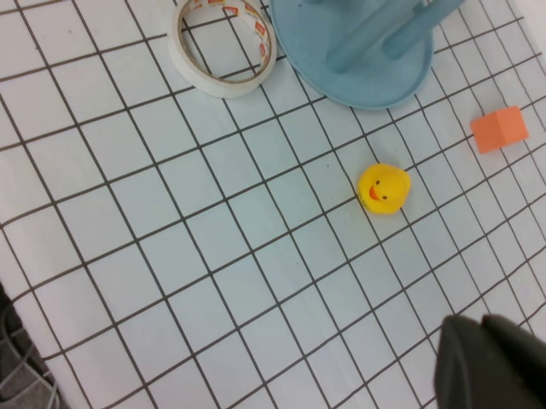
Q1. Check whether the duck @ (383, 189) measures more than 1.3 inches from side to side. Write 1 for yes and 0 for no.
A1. 1

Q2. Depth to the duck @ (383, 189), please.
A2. Around 17.6 inches.

